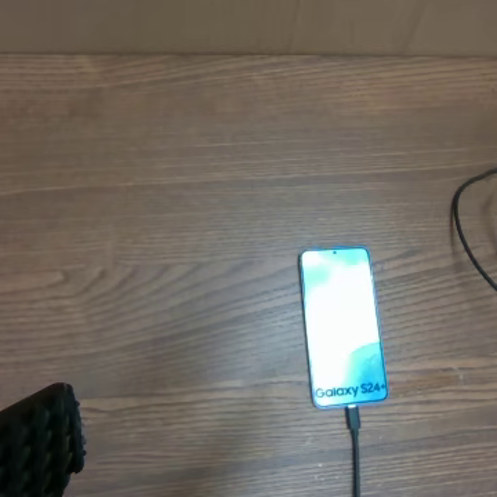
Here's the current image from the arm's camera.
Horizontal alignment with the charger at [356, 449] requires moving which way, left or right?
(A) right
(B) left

A

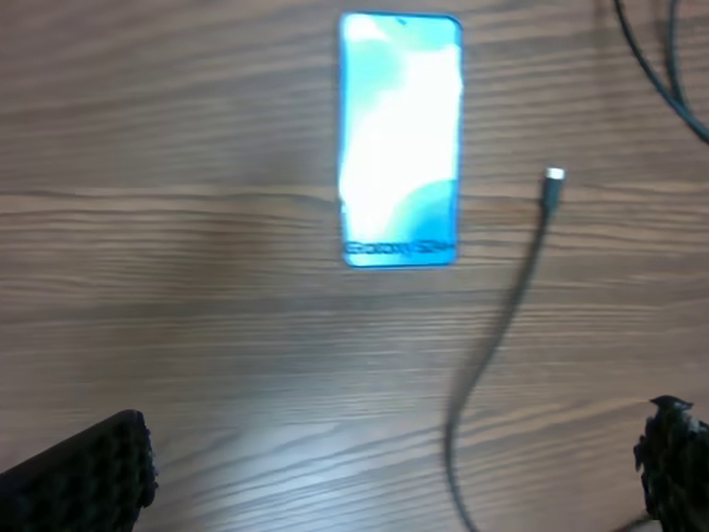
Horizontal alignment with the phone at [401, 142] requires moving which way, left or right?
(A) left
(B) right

B

